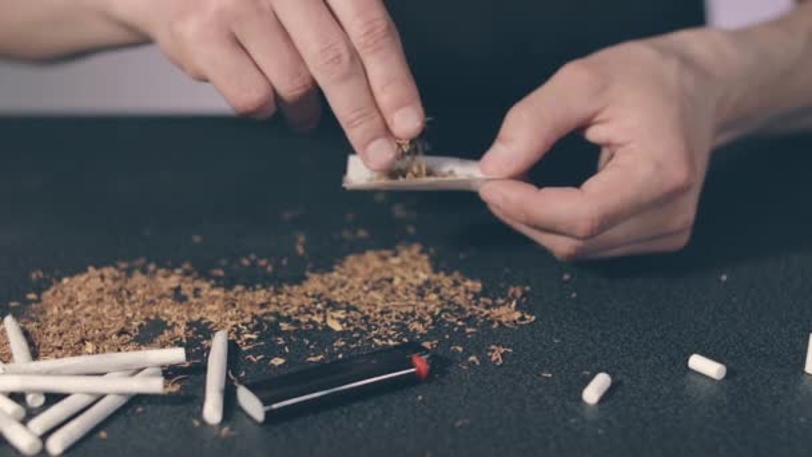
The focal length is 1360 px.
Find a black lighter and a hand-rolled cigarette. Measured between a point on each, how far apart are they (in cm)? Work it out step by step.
Black lighter: pixel (335, 380), depth: about 51.2 cm
Hand-rolled cigarette: pixel (433, 182), depth: about 58.3 cm
Gap across the image: about 8.6 cm
Depth gap = 58.3 - 51.2 = 7.1 cm
Distance = sqrt(gap across the image^2 + depth gap^2) = sqrt(8.6^2 + 7.1^2) = 11.2 cm
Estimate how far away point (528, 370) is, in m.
0.535
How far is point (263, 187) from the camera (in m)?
0.740
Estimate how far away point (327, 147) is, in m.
0.794
